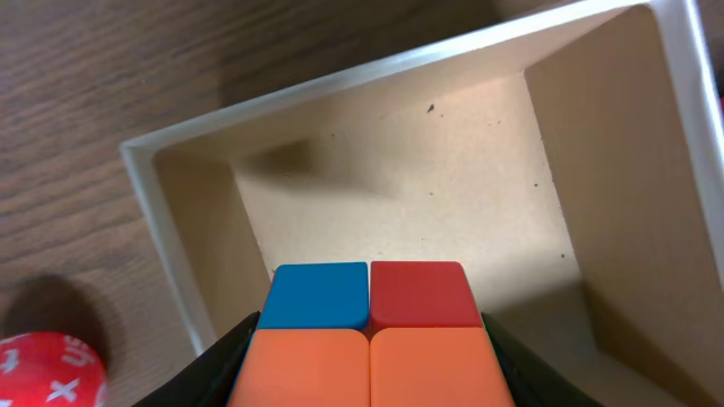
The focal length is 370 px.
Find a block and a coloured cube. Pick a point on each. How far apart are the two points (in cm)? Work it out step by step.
Block: at (436, 369), depth ≈ 6.8 cm
Coloured cube: at (421, 299), depth ≈ 8.2 cm
Offset in the image plane ≈ 0.9 cm
Depth offset = 8.2 − 6.8 = 1.4 cm
Straight-line distance = √(offset in the image plane² + depth offset²) = √(0.9² + 1.4²) = 1.7 cm
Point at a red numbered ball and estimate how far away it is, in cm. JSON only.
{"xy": [51, 366], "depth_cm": 17.0}
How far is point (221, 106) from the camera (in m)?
0.207
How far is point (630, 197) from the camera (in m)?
0.162
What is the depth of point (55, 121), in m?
0.201
